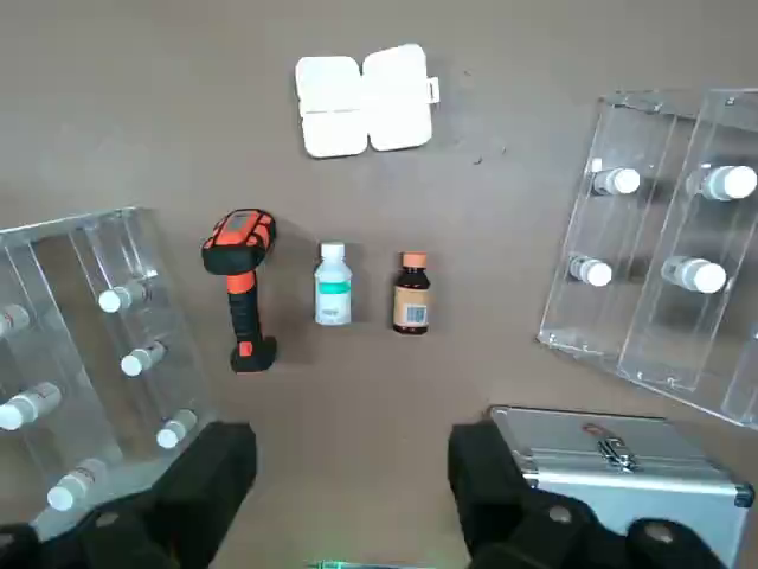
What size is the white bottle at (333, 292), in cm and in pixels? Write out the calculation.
Physical size ≈ 9.9 cm
Edge pixels: (333, 243), (333, 325)
Apparent size = 325 - 243 = 82 px
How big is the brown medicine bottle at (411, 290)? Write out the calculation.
Physical size ≈ 9.8 cm
Edge pixels: (410, 333), (412, 253)
Apparent size = √((412 - 410)² + (333 - 253)²) = 80 px
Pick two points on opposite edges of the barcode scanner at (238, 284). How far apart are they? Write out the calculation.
Physical size ≈ 19.7 cm
Edge pixels: (238, 210), (239, 372)
Apparent size = √((239 - 238)² + (372 - 210)²) = 162 px
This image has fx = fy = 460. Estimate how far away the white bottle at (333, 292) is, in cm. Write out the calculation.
Depth = focal length · physical size / apparent size = 460 · 9.9 / 82 = 55.5 cm
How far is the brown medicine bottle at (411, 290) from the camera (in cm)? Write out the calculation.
Depth = focal length · physical size / apparent size = 460 · 9.8 / 80 = 56.4 cm
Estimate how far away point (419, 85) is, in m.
0.510
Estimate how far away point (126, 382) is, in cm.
63.7
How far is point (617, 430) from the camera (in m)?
0.575
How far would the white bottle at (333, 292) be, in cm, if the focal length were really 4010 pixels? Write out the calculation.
Depth = focal length · physical size / apparent size = 4010 · 9.9 / 82 = 484.1 cm
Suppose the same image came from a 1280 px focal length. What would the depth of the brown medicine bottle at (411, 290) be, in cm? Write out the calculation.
Depth = focal length · physical size / apparent size = 1280 · 9.8 / 80 = 156.8 cm
